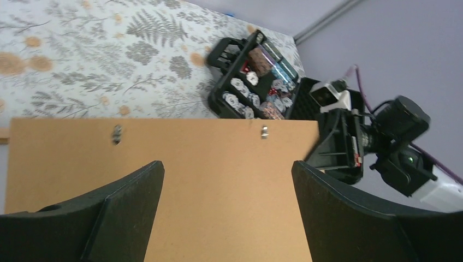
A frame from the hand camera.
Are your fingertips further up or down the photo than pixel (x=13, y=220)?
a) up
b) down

a

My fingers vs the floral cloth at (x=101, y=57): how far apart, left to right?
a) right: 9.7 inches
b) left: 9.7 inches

b

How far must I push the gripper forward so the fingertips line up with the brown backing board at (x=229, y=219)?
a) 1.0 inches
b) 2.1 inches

a

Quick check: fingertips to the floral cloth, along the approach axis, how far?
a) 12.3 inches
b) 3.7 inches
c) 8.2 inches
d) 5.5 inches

a

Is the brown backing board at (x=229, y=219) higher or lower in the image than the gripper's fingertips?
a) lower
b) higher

a

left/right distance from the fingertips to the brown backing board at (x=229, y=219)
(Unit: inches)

left: 0.1 inches

